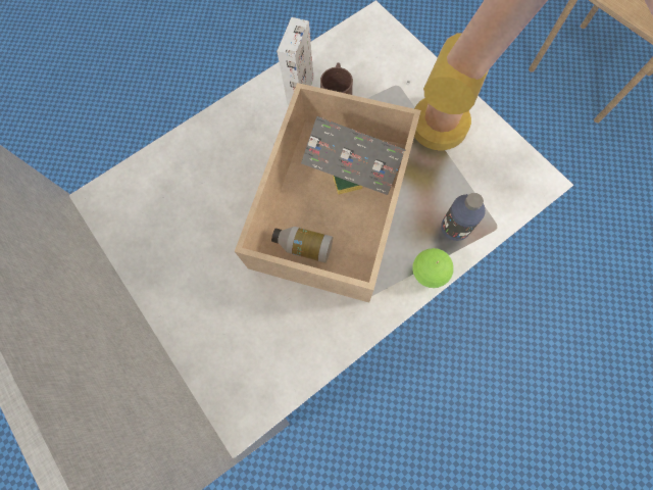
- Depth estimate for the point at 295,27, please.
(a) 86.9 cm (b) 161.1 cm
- a
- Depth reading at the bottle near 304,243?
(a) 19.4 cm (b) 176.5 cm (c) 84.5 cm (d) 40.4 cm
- c
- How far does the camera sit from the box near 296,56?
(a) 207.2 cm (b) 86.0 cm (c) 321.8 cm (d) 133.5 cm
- b
